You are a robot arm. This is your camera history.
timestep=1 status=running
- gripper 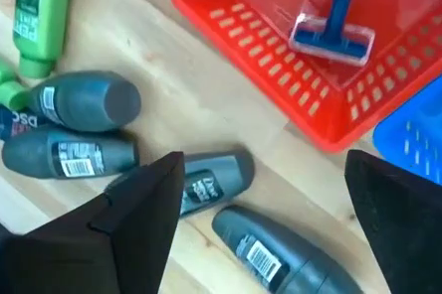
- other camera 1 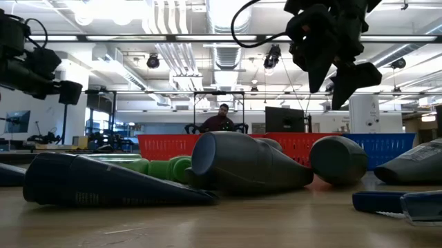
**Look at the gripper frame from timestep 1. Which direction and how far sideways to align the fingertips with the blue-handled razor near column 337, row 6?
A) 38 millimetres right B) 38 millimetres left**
A) 38 millimetres right

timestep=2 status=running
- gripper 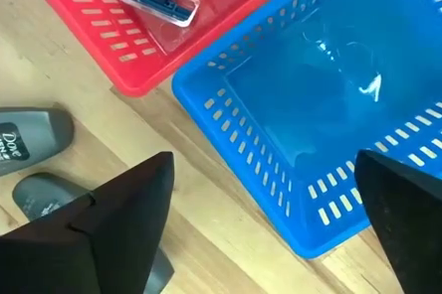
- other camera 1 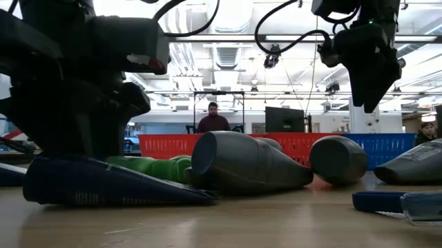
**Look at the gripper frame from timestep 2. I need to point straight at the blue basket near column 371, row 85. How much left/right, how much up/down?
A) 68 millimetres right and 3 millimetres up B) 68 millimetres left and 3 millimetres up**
A) 68 millimetres right and 3 millimetres up

